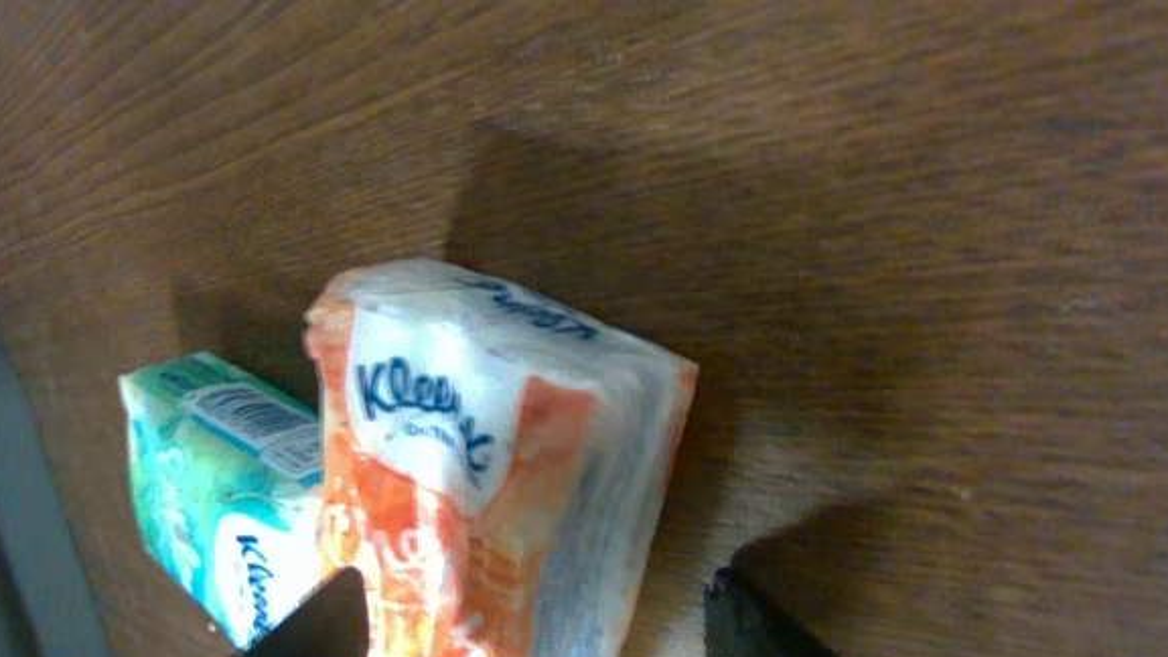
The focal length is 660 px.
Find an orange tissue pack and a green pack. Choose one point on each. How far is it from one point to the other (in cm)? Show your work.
Orange tissue pack: at (481, 487), depth ≈ 7.9 cm
Green pack: at (226, 477), depth ≈ 12.1 cm
Offset in the image plane ≈ 5.1 cm
Depth offset = 12.1 − 7.9 = 4.2 cm
Total distance = √(offset in the image plane² + depth offset²) = √(5.1² + 4.2²) = 6.6 cm
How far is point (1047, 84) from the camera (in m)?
0.061
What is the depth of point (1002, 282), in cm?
6.7
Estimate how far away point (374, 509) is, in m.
0.095
